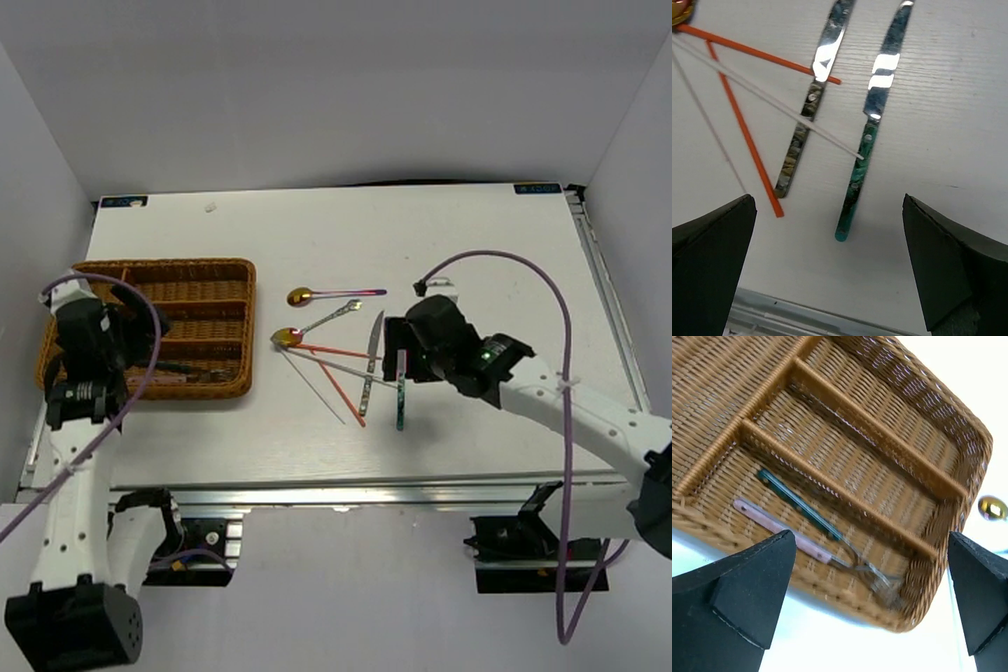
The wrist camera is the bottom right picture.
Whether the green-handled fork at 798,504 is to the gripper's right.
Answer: no
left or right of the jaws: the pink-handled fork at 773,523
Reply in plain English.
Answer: Compared with the jaws, the pink-handled fork at 773,523 is off to the left.
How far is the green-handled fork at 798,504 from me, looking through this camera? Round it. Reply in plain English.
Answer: The green-handled fork at 798,504 lies at roughly 31 centimeters from the camera.
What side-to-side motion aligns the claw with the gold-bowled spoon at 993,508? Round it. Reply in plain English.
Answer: Measured sideways from the fingers, the position of the gold-bowled spoon at 993,508 is 19 centimeters to the right.
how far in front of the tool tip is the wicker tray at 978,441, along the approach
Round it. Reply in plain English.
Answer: The gripper's remaining advance to be level with the wicker tray at 978,441 is 23 centimeters.
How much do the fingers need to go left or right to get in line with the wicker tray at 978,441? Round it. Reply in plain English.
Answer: The left-right offset of the wicker tray at 978,441 with respect to the end effector is 14 centimeters to the right.
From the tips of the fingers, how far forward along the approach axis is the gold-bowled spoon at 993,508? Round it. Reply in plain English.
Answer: The approach depth from the fingertips to the gold-bowled spoon at 993,508 is about 20 centimeters.
